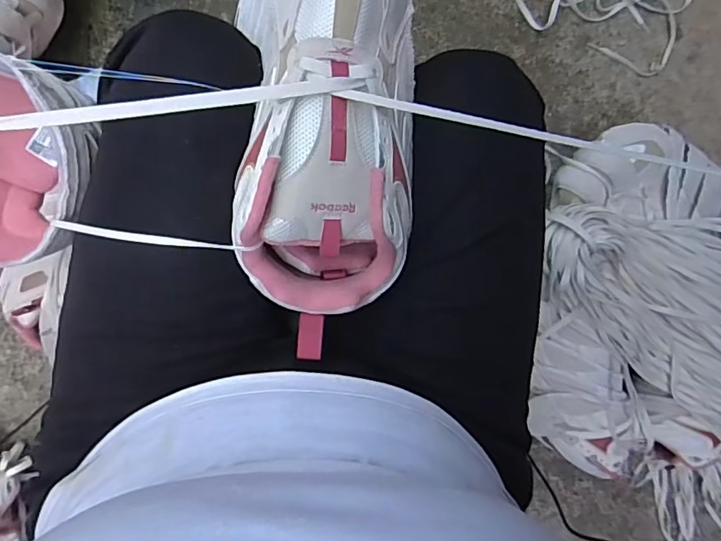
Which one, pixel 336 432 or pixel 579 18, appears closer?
pixel 336 432

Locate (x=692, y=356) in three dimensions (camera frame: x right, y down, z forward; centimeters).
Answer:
(43.6, 11.0, 72.6)

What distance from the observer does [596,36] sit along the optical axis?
2.661 ft

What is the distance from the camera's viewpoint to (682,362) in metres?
0.73

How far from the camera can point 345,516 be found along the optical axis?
0.24 m

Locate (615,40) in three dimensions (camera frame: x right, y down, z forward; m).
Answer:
(0.400, -0.362, 0.815)

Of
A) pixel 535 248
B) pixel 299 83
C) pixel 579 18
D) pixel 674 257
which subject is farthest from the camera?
pixel 579 18

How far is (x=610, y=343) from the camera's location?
2.332ft

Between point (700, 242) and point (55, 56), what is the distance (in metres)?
0.94

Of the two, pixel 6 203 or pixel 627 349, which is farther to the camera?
pixel 627 349

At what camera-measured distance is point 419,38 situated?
0.79m

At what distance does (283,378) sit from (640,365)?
588 millimetres

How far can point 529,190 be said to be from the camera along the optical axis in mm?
397

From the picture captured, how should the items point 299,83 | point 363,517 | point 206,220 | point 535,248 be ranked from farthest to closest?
1. point 535,248
2. point 206,220
3. point 299,83
4. point 363,517

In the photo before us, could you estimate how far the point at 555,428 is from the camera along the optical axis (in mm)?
742

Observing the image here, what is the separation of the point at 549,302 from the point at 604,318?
7.3 centimetres

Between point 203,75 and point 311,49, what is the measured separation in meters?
0.08

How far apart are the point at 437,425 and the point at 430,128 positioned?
0.646 feet

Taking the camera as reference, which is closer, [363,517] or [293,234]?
[363,517]

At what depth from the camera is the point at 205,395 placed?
0.33 metres

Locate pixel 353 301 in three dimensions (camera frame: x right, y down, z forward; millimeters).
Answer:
(-5, 19, 344)

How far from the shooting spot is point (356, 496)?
255mm
